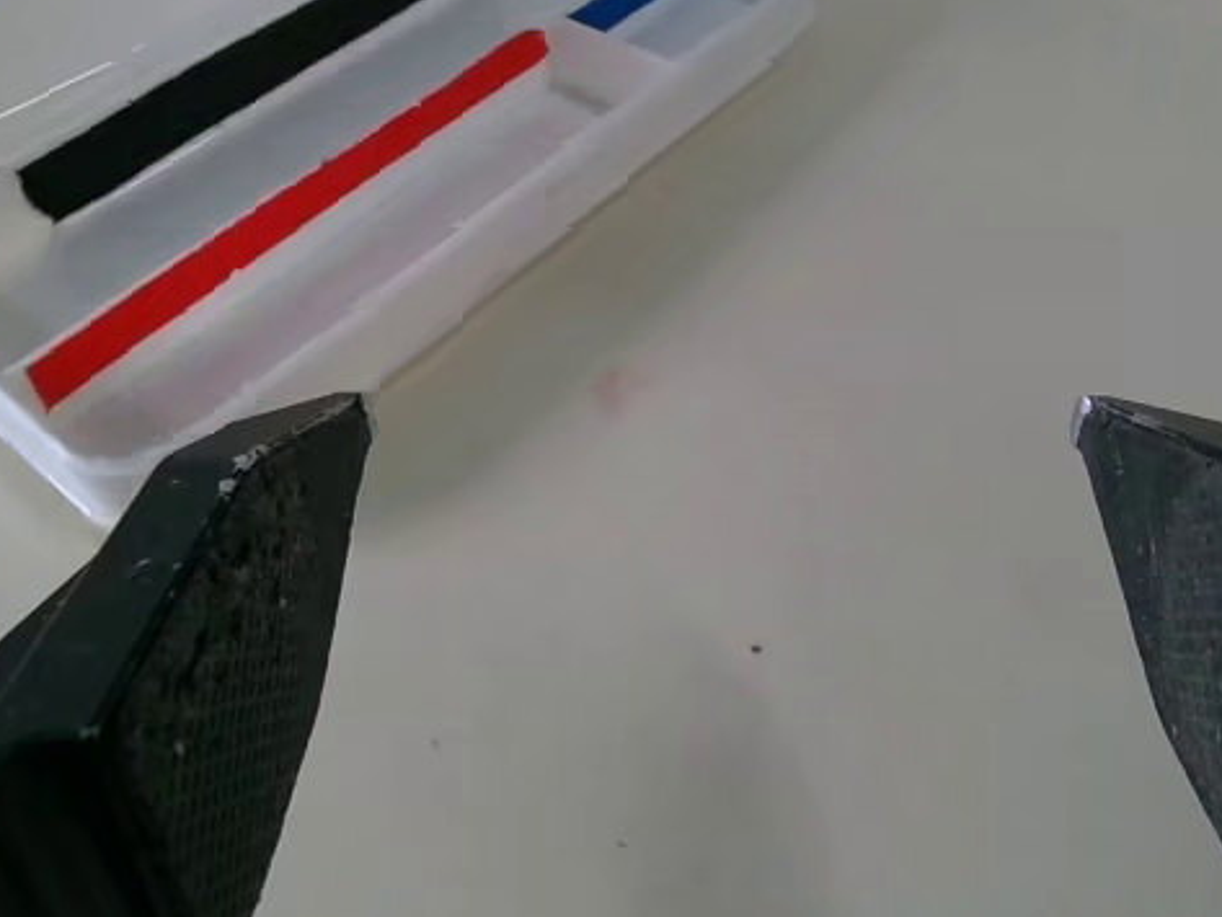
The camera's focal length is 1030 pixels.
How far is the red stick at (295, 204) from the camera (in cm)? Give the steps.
Actual size ~ 13.1 cm
Opposite edges: (36, 388), (541, 31)
Size in pixels = sqrt((541 - 36)**2 + (388 - 31)**2) = 618 px
Distance from the camera = focal length * actual size / size in pixels = 1030 * 13.1 / 618 = 21.8 cm
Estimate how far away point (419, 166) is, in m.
0.22
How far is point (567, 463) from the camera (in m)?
0.17
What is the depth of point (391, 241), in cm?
20.7
